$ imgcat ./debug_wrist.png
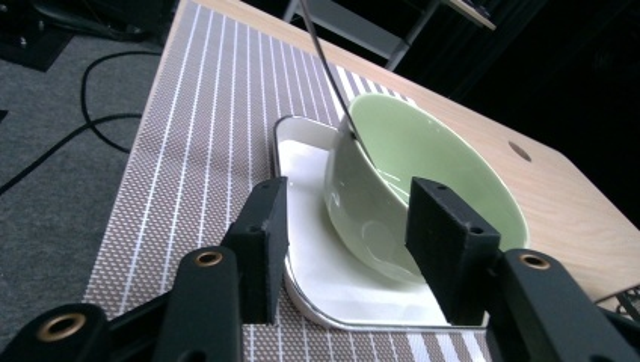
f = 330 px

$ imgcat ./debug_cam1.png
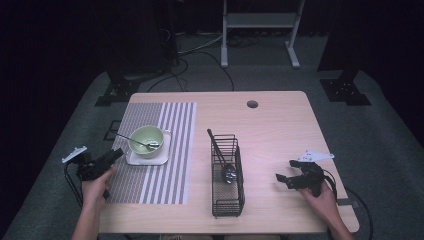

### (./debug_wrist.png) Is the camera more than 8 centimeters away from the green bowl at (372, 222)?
yes

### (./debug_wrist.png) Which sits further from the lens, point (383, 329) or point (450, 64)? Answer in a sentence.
Between point (450, 64) and point (383, 329), the one lying at greater depth is point (450, 64).

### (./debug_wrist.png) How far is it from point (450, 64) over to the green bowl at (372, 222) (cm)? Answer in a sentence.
The 3D distance between point (450, 64) and the green bowl at (372, 222) comes to 275.2 centimeters.

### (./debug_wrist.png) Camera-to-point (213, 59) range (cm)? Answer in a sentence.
The z-distance from the camera to point (213, 59) is 27.5 centimeters.

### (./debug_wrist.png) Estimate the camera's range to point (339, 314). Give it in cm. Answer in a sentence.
Looking through the camera, point (339, 314) is about 16.5 centimeters away.

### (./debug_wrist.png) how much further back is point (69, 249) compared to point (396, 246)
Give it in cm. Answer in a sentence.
The depth gap between point (396, 246) and the farther point (69, 249) is 58.4 centimeters.

